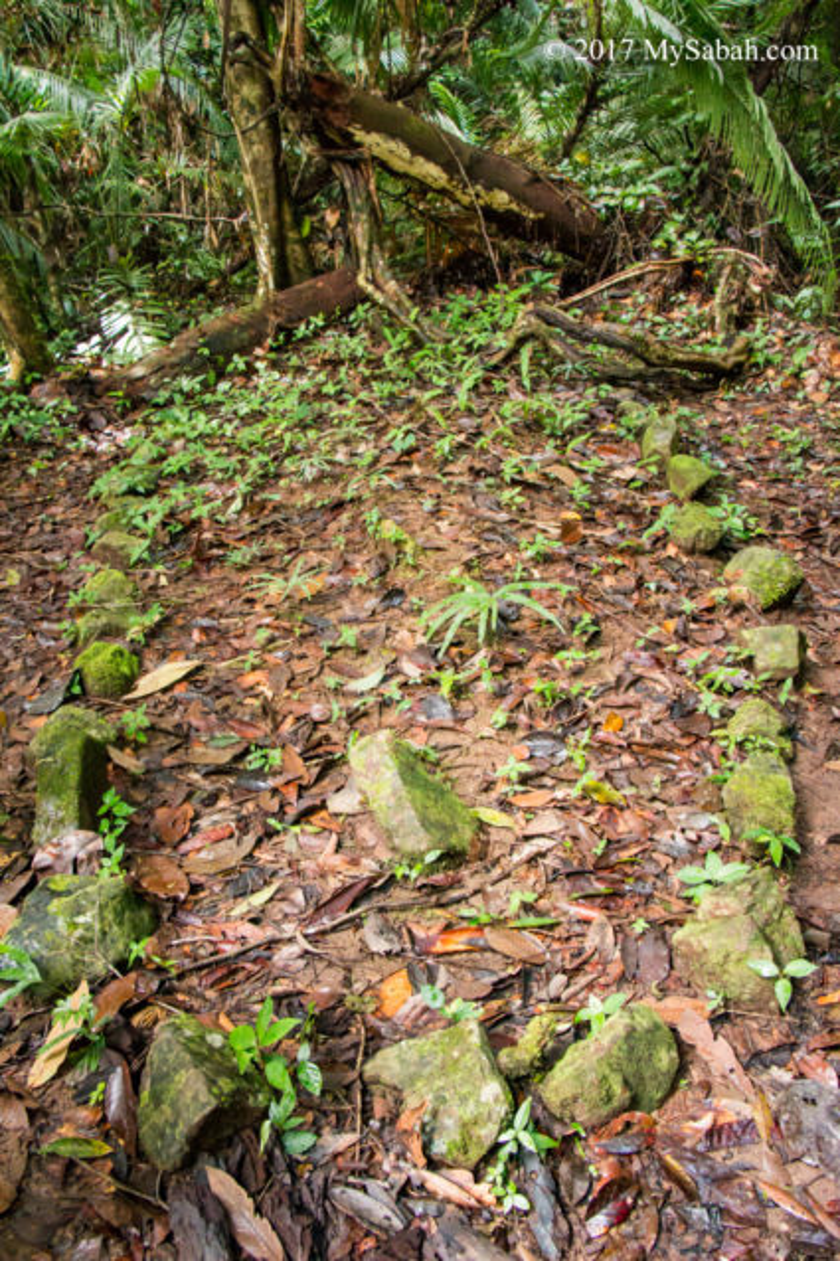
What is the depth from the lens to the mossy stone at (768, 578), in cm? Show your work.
Edge pixels: (729, 560), (796, 593)
True size parallel to the image plane ~ 33.6 cm
Apparent size = sqrt((796 - 729)**2 + (593 - 560)**2) = 75 px
Focal length ~ 780 px
Depth = focal length * true size / apparent size = 780 * 33.6 / 75 = 349.4 cm
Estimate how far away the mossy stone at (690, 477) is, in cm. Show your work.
Edge pixels: (665, 475), (716, 475)
True size parallel to the image plane ~ 27.4 cm
Apparent size = 716 - 665 = 51 px
Depth = focal length * true size / apparent size = 780 * 27.4 / 51 = 419.1 cm
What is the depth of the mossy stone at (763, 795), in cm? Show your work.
Edge pixels: (751, 754), (751, 837)
True size parallel to the image plane ~ 25.8 cm
Apparent size = 837 - 754 = 83 px
Depth = focal length * true size / apparent size = 780 * 25.8 / 83 = 242.5 cm
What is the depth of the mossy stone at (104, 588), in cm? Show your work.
Edge pixels: (78, 593), (136, 593)
True size parallel to the image plane ~ 28.2 cm
Apparent size = 136 - 78 = 58 px
Depth = focal length * true size / apparent size = 780 * 28.2 / 58 = 379.2 cm
